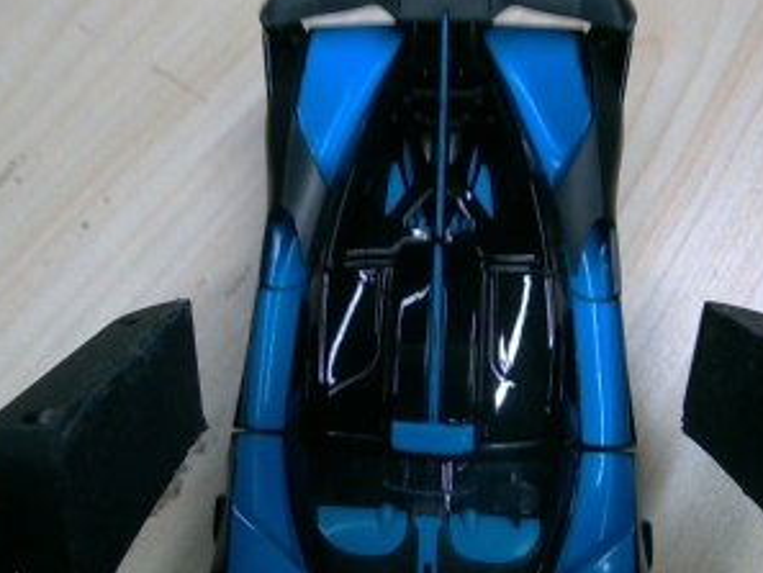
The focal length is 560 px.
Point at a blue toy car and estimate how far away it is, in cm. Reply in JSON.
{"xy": [432, 448], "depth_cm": 7.7}
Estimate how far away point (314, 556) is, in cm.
7.6
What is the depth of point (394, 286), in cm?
8.2
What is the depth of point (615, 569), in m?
0.07
